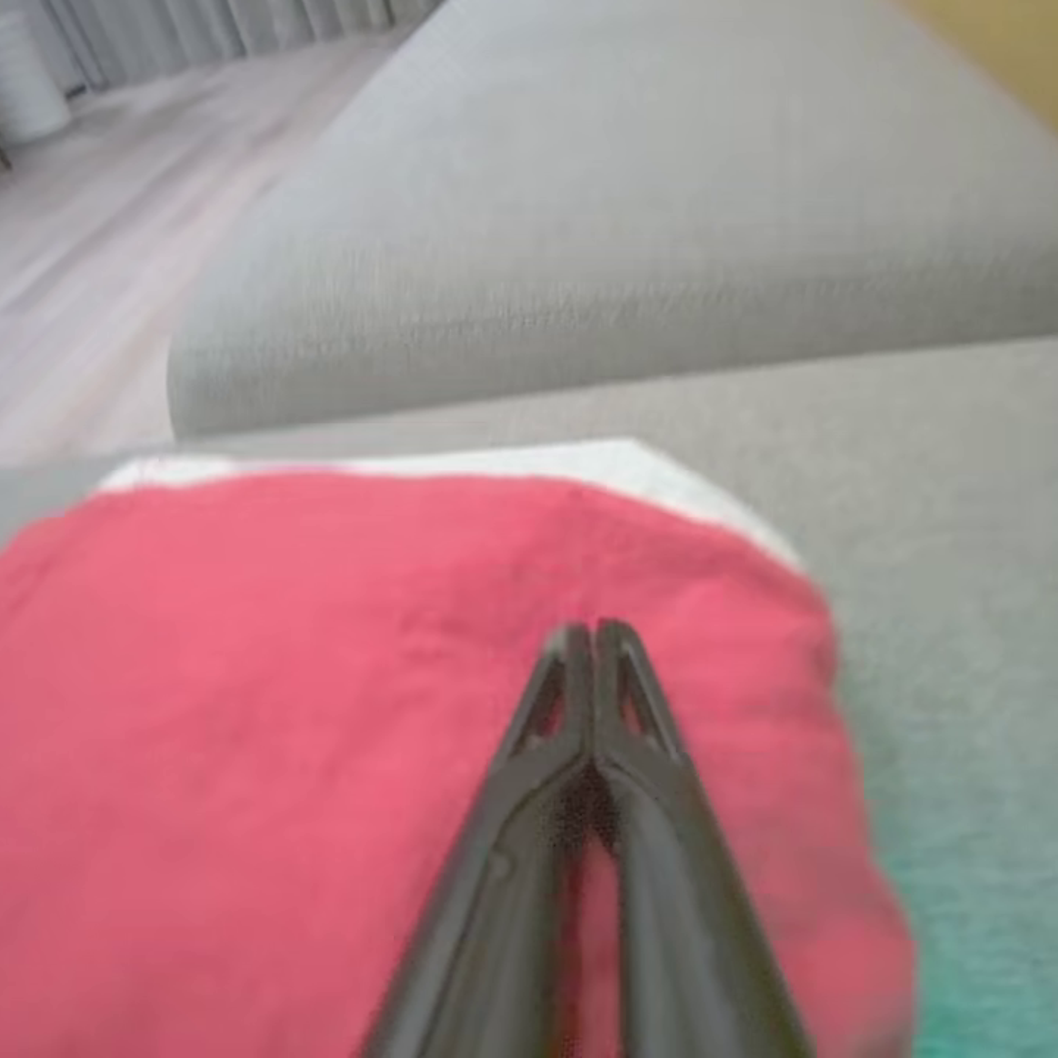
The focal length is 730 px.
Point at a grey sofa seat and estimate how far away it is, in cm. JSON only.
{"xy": [631, 188], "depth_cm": 38.5}
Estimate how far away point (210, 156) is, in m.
1.896
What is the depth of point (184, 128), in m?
2.171
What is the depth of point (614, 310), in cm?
35.9
